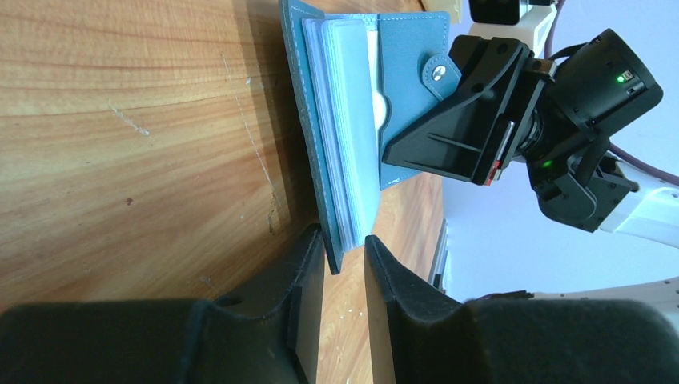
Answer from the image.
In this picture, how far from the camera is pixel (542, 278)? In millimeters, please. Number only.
776
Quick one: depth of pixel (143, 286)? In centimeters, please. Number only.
8
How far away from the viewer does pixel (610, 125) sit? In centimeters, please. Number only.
28
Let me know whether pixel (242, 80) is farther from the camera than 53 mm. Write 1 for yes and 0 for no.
1
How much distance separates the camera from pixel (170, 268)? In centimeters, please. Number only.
9
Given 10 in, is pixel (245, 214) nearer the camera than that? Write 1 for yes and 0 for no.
1
